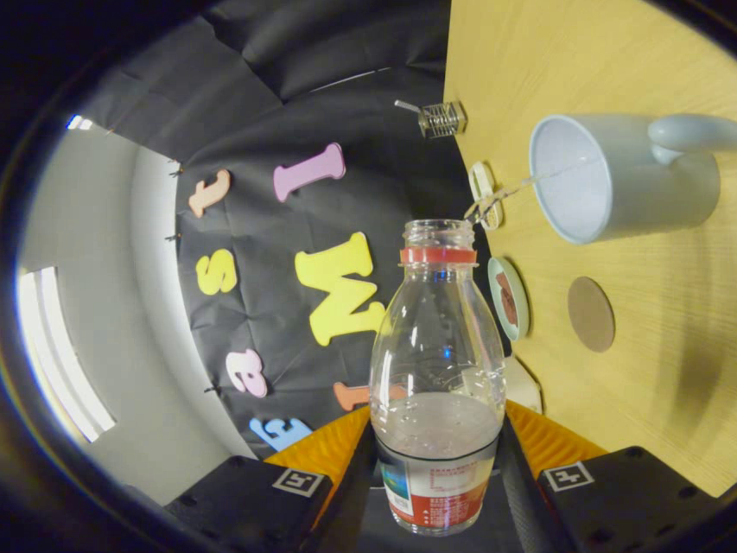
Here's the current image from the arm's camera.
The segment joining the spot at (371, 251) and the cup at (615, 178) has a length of 0.79 meters.
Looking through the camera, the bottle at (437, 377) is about 0.09 meters away.
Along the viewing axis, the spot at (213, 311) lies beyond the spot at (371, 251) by 0.21 meters.
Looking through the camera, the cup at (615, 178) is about 0.08 meters away.
